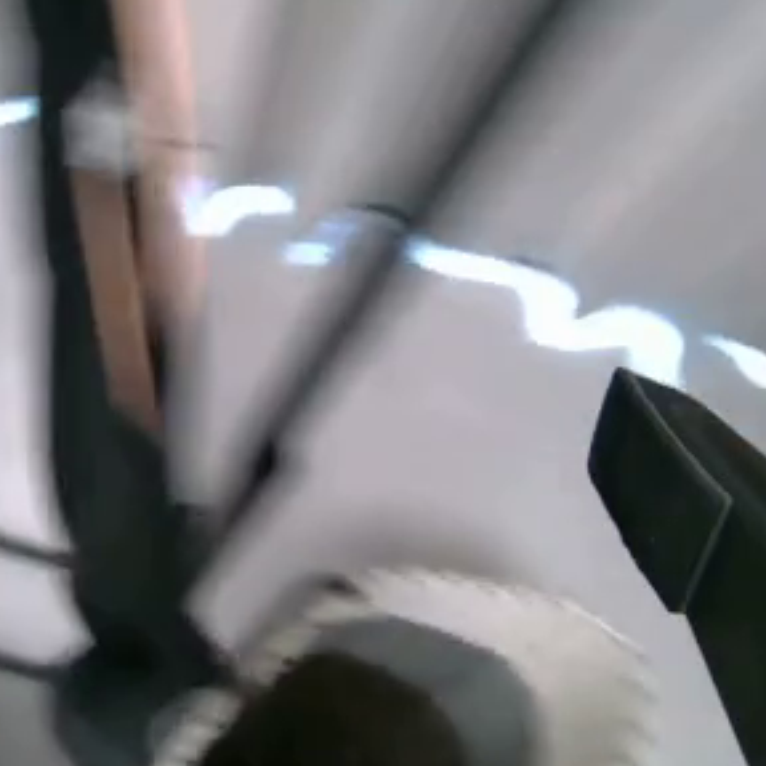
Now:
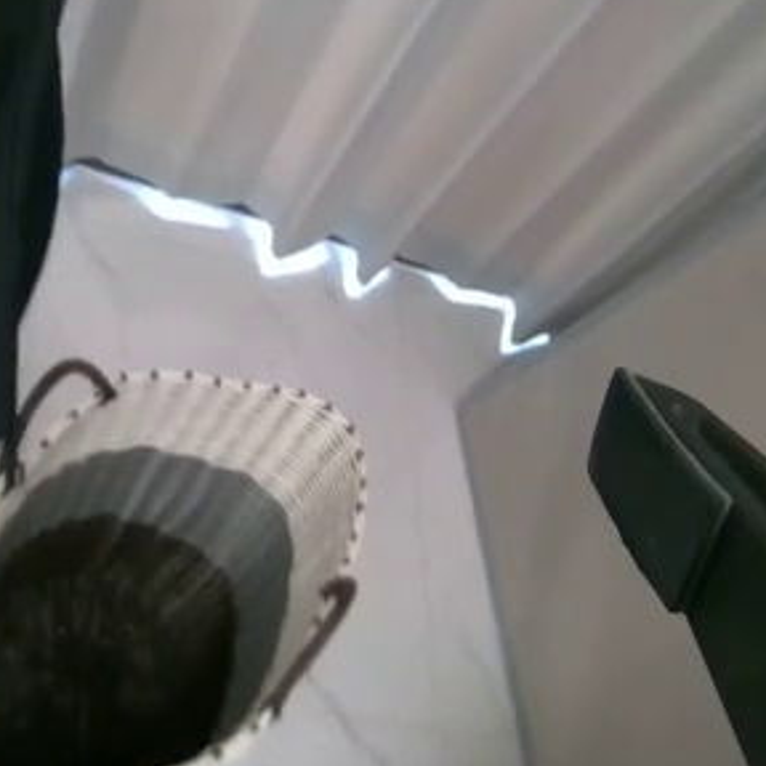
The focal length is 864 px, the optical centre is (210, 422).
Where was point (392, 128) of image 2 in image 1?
[735, 205]
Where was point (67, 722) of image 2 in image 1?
out of view
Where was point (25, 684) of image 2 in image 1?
out of view
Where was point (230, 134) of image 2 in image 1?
[529, 191]
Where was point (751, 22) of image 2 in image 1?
out of view
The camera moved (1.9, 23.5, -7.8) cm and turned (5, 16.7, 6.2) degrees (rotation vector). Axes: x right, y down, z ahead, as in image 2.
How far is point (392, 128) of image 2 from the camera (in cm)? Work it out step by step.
Same point in image 1: (735, 205)
Lens distortion: small
Corrected for the turn = (735, 205) rotated by (-5, -16.7, -6.2) degrees = (411, 268)
Disparity in y = 268 - 128 = 140 px
Pixels from centre = 268 - 422 = -154 px
Depth = (focal length * move down - pixels from centre * move ahead) / disparity = (864 * 23.5 - (-154) * (-7.8)) / 140 = (20304 - 1201.2) / 140 = 19102.8 / 140 = 136.4 cm
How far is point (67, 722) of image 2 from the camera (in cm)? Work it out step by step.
Same point in image 1: out of view, so can't triangulate
Depth by eye ≈ 109.6 cm
